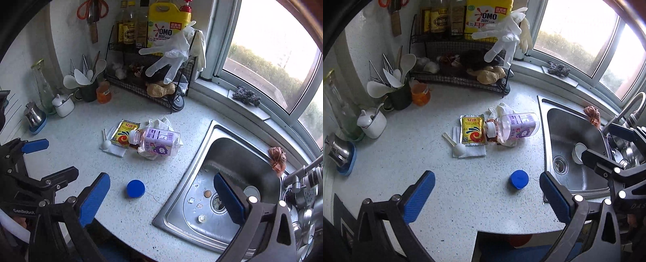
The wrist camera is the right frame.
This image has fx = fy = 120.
Between the plastic bottle near (515, 129) and the yellow sachet near (473, 129), the more distant from the lens is the yellow sachet.
distance from the white napkin near (473, 152) to the yellow sachet near (473, 129) is roughly 0.06 m
The crumpled white wrapper near (500, 110) appears at a camera distance of 0.36 m.
The estimated depth of point (454, 192) from the camera is 0.24 m.
The camera's distance to the white napkin near (473, 152) comes out to 0.29 m.
Along the camera's viewing axis, the blue cap near (519, 178) is 0.26 m out.
